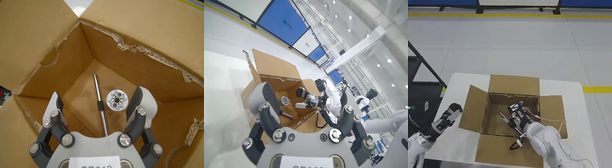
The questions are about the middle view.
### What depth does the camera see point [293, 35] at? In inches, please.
105.7

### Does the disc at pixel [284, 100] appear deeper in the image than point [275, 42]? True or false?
false

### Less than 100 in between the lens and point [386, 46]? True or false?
false

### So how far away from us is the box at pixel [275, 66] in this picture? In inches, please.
14.4

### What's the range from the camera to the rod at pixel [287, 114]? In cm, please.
45.0

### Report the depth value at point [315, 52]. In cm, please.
434.9

